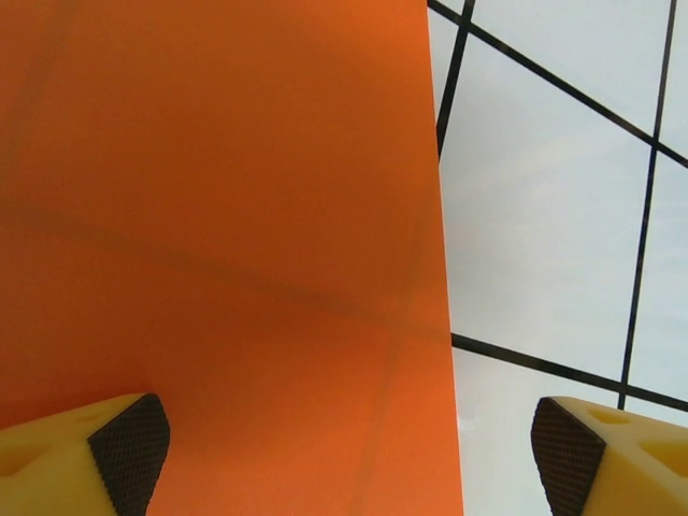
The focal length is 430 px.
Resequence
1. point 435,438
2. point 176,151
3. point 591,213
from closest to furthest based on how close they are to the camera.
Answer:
point 176,151, point 435,438, point 591,213

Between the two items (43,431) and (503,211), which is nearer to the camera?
(43,431)

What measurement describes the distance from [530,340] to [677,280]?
84mm

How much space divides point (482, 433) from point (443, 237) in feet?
0.200

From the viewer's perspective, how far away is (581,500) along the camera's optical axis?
0.077 metres

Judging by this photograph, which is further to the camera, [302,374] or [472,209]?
[472,209]

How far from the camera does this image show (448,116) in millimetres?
131

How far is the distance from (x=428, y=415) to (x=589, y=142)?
116 mm

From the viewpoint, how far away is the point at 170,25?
0.100m

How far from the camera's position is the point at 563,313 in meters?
0.145

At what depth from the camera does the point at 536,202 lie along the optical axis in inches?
5.66

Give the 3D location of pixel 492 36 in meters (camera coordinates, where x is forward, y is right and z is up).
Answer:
(0.141, 0.050, 0.075)

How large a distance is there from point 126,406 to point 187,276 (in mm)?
31

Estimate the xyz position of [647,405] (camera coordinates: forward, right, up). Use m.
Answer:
(0.160, 0.116, -0.055)

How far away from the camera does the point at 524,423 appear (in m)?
0.136

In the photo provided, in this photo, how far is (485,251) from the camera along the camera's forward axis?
0.134 metres

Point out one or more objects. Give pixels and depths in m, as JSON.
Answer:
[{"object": "sheet", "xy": [225, 246], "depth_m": 0.103}]

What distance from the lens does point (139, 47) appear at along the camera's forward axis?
9.7 cm
